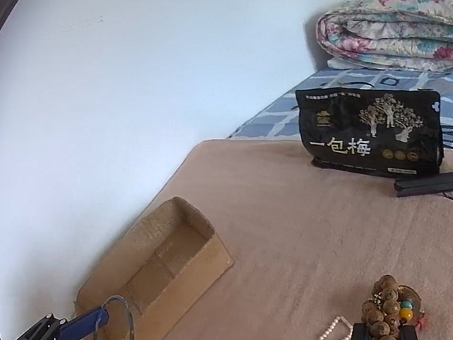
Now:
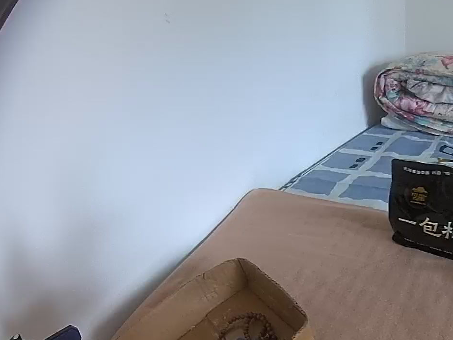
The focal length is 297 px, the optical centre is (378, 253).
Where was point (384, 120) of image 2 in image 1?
[330, 62]
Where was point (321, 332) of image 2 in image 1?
[238, 248]
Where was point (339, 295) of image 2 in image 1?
[257, 216]
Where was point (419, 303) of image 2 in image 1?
[325, 213]
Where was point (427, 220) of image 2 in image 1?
[333, 139]
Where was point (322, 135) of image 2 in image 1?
[265, 85]
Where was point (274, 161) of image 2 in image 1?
[218, 115]
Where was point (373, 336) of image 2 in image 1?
[280, 246]
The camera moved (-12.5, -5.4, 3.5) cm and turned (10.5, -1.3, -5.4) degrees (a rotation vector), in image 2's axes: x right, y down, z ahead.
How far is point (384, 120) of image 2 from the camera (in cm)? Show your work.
Same point in image 1: (330, 62)
Lens distortion: too large to triangulate
Depth by eye ≈ 107.0 cm
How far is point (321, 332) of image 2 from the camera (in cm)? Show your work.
Same point in image 1: (238, 248)
Lens distortion: too large to triangulate
Depth by eye ≈ 37.1 cm
